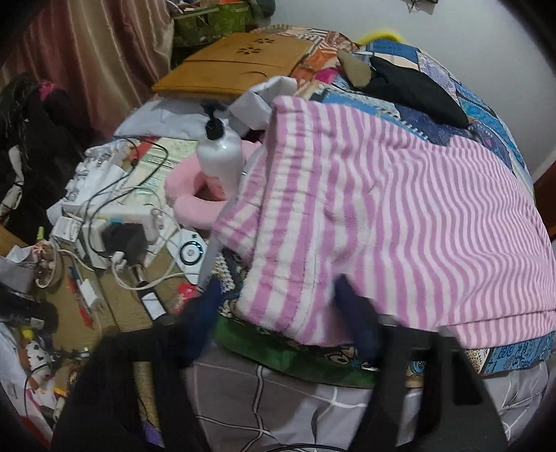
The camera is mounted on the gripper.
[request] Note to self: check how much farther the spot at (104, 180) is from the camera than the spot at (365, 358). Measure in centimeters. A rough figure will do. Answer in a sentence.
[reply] The depth of the spot at (104, 180) minus the depth of the spot at (365, 358) comes out to 28 cm.
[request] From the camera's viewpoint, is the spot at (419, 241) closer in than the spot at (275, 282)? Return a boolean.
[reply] false
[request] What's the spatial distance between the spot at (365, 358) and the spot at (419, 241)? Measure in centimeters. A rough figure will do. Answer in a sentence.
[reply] The actual distance between the spot at (365, 358) and the spot at (419, 241) is close to 11 cm.
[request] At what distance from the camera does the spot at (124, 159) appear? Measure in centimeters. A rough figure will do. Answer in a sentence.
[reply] From the lens, the spot at (124, 159) is about 42 cm away.
